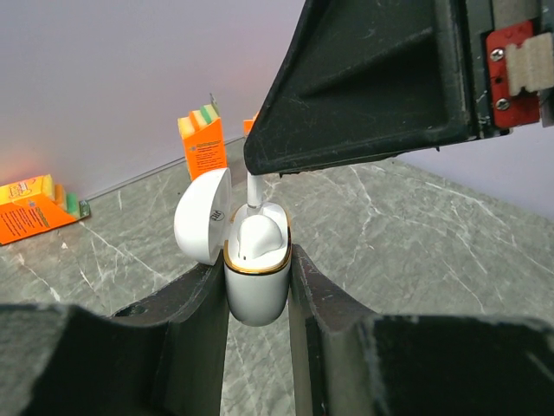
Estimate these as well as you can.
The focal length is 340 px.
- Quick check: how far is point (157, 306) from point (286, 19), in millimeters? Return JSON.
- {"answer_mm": 814}
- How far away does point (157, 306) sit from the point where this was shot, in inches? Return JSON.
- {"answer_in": 3.1}
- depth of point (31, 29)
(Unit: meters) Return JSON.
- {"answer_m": 0.492}
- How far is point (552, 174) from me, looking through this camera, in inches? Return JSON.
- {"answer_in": 21.9}
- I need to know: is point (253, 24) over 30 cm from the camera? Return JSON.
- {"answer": true}
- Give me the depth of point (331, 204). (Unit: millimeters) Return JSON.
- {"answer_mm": 595}
